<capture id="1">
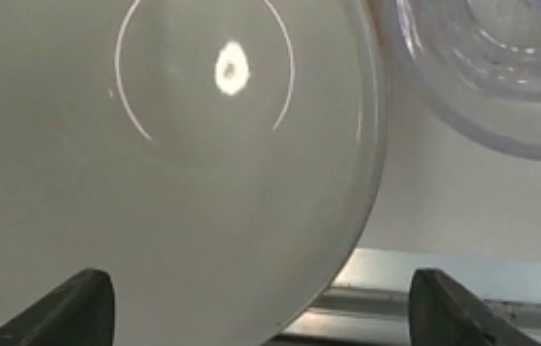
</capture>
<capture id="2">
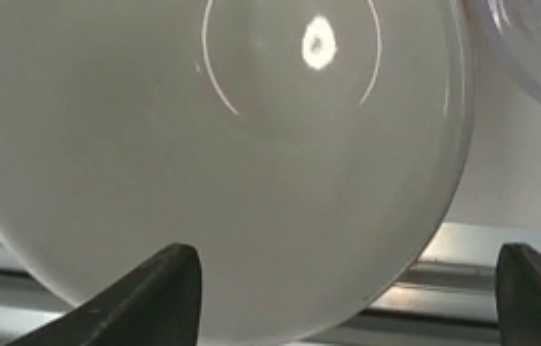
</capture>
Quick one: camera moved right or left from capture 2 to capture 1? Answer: right
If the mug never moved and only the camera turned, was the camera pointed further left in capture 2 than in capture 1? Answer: yes
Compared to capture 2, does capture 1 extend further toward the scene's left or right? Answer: right
